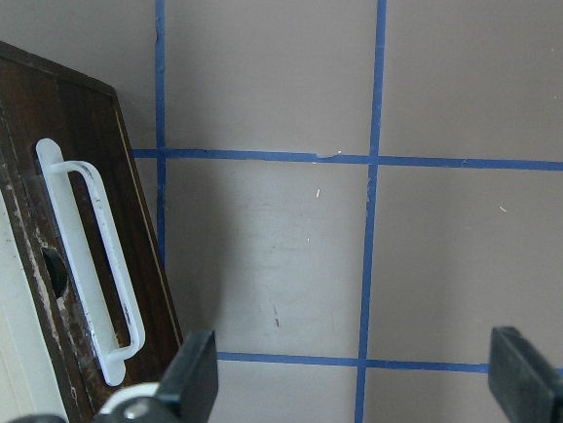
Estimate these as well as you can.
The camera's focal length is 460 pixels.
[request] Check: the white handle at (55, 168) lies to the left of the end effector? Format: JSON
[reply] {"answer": true}
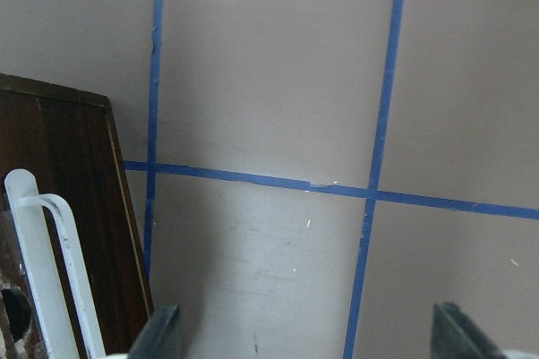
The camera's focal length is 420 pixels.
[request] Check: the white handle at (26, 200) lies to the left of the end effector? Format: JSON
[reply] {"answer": true}
